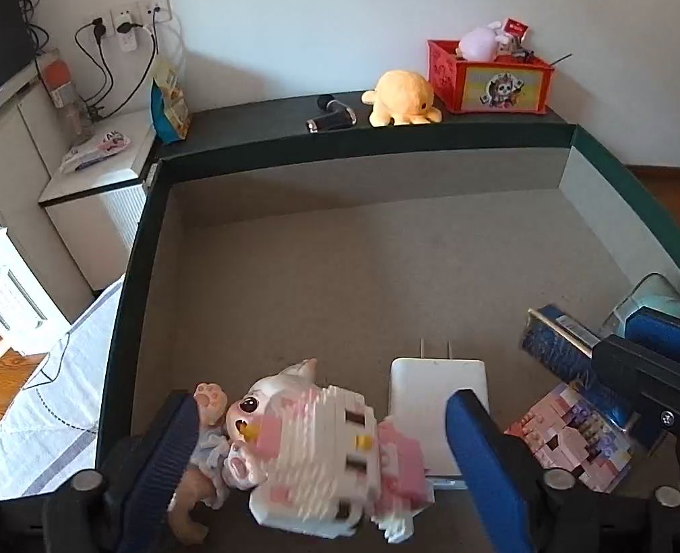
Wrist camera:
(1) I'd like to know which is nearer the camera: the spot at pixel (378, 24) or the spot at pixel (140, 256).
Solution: the spot at pixel (140, 256)
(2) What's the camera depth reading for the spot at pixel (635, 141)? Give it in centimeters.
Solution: 142.1 centimetres
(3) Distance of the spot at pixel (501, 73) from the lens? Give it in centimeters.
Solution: 96.6 centimetres
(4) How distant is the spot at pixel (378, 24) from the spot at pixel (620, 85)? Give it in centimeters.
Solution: 100.5 centimetres
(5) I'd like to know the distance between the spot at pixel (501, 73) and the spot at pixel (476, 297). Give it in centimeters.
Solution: 101.1 centimetres
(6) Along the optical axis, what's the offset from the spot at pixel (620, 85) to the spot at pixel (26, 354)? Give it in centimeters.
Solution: -23.8 centimetres
